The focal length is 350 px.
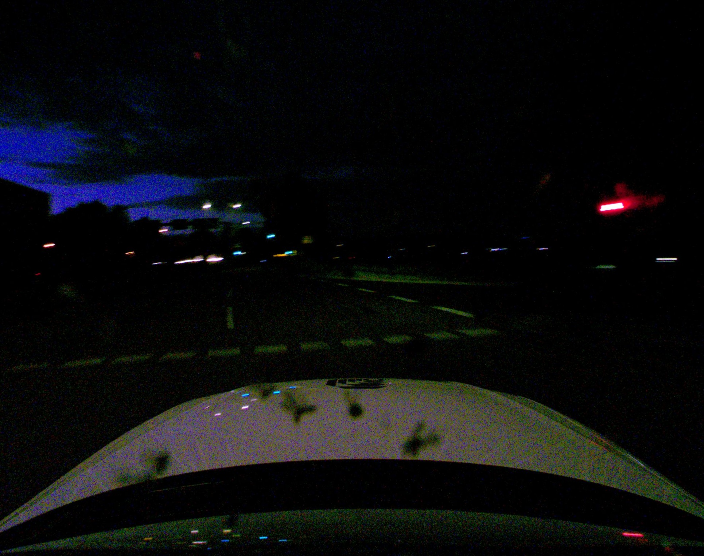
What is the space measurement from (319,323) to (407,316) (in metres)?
1.89

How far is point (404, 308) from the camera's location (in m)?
8.92

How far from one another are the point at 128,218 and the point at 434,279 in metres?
70.3

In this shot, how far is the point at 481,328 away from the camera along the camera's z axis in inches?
256

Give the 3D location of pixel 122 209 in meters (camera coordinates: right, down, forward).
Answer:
(-43.98, -12.97, 66.65)

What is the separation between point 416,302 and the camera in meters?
9.88

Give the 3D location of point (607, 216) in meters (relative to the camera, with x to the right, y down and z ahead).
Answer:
(8.83, -2.11, 12.10)

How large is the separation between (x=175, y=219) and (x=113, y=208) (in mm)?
21405

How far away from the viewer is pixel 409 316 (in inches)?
304

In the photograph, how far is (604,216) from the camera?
1204 centimetres

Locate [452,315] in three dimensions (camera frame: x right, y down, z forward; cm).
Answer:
(216, 79, 774)

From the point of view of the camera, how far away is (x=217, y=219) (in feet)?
183

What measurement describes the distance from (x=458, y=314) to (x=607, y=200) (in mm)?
8672

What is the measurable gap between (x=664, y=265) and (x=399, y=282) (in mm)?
10590

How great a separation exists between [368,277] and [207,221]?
43718mm

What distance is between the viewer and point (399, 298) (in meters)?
10.9

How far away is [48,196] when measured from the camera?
68379mm

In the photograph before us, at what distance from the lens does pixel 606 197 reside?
12222mm
